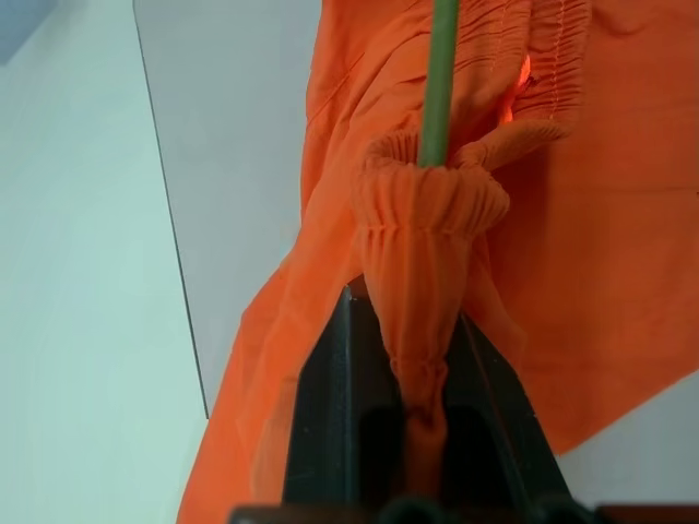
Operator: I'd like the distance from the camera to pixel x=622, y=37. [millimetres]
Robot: 198
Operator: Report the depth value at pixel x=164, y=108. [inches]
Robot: 15.9
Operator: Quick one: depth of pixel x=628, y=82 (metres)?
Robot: 0.200
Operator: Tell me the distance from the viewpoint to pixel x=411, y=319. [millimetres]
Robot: 63
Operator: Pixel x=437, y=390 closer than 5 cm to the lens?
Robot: no
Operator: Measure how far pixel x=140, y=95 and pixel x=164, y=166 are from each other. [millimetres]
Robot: 109
